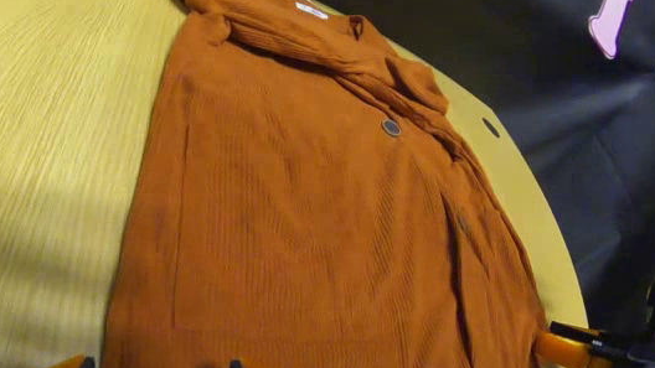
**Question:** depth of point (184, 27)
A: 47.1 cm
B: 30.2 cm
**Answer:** B

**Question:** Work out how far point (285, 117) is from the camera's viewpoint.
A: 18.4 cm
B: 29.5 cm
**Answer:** B

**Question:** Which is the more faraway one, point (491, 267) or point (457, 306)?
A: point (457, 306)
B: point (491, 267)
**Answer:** B

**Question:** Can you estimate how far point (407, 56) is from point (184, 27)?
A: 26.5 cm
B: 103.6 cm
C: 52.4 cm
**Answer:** C

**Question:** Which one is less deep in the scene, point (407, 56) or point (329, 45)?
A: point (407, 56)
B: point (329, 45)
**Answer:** B

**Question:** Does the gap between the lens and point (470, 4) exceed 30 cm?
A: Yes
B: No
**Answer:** A

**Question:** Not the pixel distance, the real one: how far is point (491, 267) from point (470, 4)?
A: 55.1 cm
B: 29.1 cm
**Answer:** A

